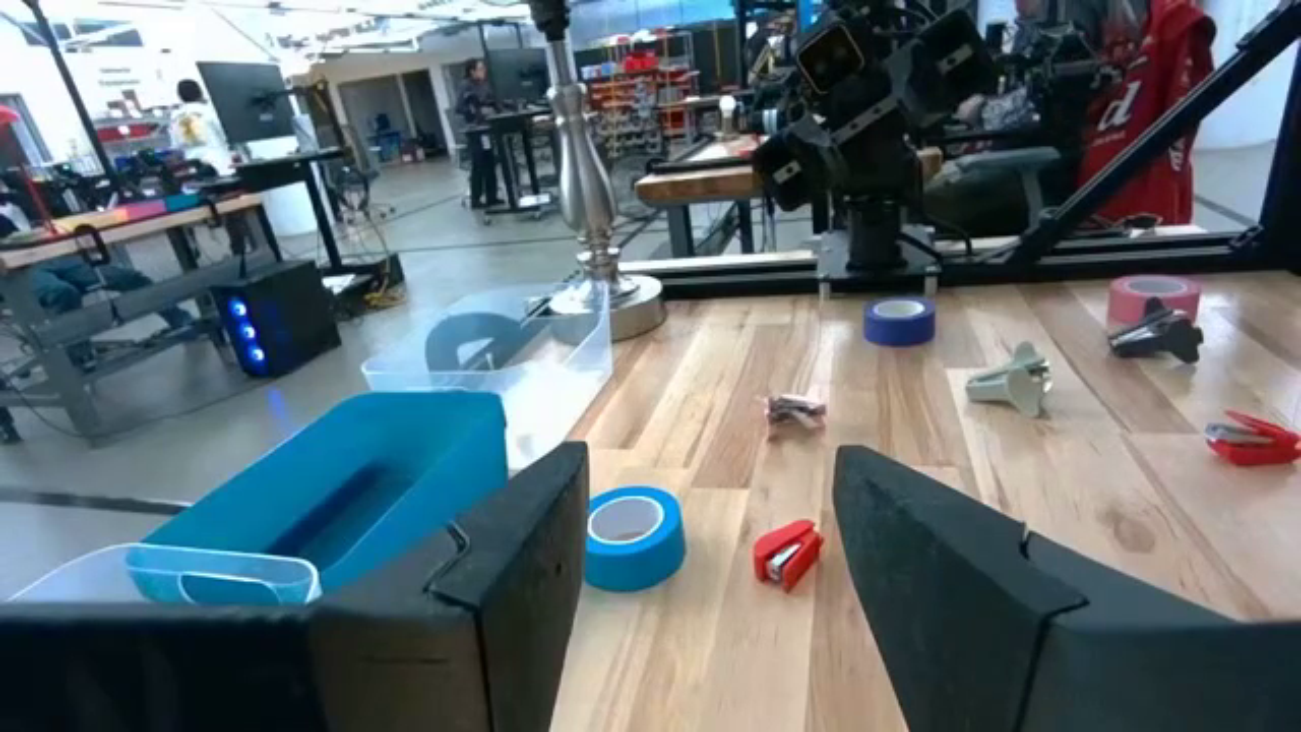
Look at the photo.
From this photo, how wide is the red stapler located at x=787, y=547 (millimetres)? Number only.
27

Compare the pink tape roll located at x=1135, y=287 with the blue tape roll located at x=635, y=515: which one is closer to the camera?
blue tape roll

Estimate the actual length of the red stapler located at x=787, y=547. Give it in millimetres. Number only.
42

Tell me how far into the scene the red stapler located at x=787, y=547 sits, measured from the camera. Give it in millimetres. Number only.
349

